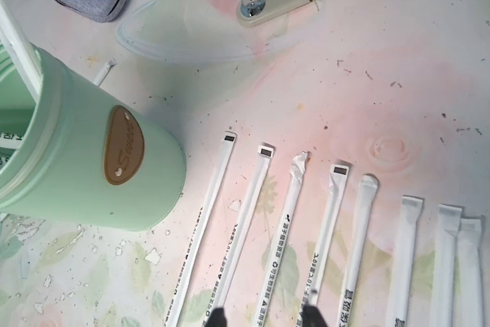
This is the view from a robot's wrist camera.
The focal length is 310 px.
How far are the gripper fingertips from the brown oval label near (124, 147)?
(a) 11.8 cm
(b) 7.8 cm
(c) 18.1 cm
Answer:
c
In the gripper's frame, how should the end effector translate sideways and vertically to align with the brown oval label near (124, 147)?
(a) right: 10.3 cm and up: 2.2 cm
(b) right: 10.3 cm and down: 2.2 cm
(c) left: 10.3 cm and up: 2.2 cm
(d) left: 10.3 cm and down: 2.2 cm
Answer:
d
